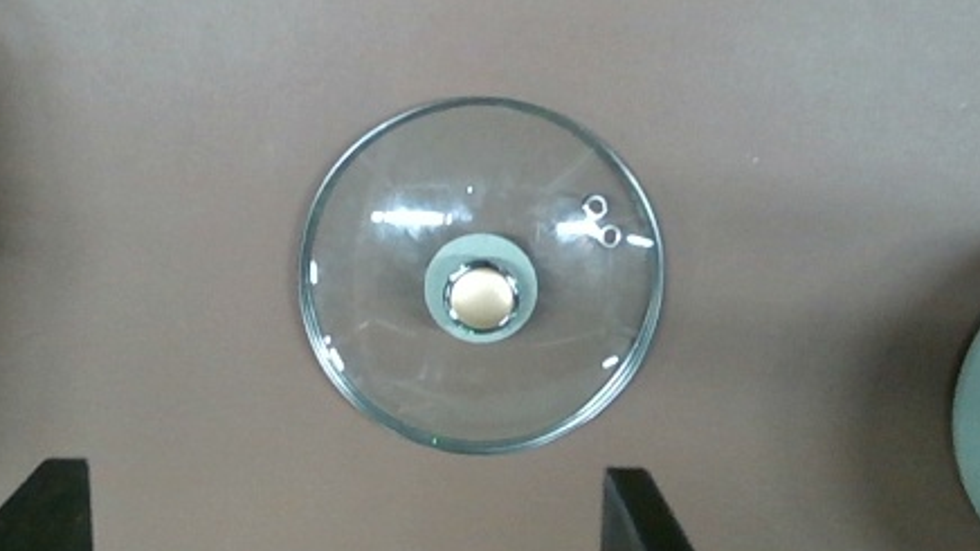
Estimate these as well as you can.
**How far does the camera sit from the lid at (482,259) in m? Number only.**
0.533

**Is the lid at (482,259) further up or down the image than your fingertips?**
Up

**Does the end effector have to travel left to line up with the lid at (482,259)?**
Nope

